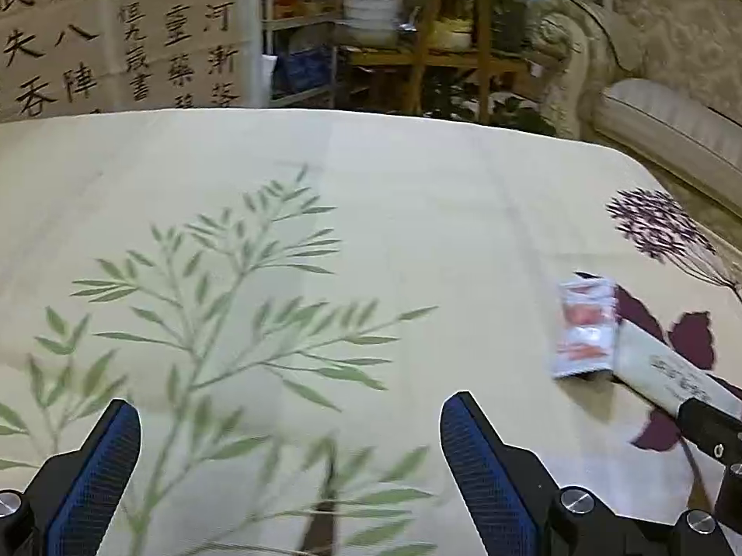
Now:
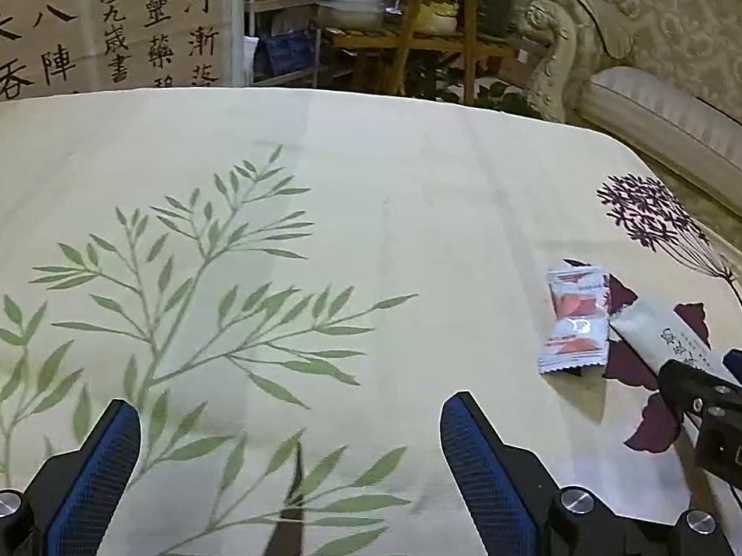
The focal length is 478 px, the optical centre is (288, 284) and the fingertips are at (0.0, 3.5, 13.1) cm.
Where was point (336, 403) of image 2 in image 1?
[366, 406]
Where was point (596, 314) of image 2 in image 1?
[604, 323]
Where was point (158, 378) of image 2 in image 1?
[199, 384]
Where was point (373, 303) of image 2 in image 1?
[397, 314]
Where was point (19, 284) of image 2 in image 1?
[61, 297]
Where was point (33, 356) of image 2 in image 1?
[78, 364]
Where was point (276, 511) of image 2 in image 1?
[311, 504]
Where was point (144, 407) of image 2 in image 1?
[186, 411]
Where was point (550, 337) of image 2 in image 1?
[561, 345]
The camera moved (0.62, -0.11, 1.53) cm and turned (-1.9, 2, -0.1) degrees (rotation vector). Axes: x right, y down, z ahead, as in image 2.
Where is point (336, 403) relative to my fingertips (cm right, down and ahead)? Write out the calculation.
Same point in image 1: (366, 406)
Lens distortion: too large to triangulate
Depth by eye ≈ 16.7 cm
Right of the camera = (x - centre x) × depth / focal length = (336 - 288) × 16.7 / 478 = 1.7 cm
Down from the camera = (y - centre y) × depth / focal length = (403 - 284) × 16.7 / 478 = 4.2 cm
From the fingertips = (right, down, depth) - fingertips = (1.7, 4.2, 16.7) - (0.0, 3.5, 13.1) = (1.7, 0.7, 3.6) cm
Would the fingertips close on that exact spot? no
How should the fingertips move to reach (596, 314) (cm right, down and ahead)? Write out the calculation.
Same point in image 1: (604, 323)
Lens distortion: too large to triangulate
Depth by eye ≈ 17.4 cm
Right of the camera ≈ 13.2 cm
Down from the camera ≈ 1.3 cm
From the fingertips = (right, down, depth) - fingertips = (13.2, 1.3, 17.4) - (0.0, 3.5, 13.1) = (13.2, -2.2, 4.3) cm
Would the fingertips close on that exact spot? no
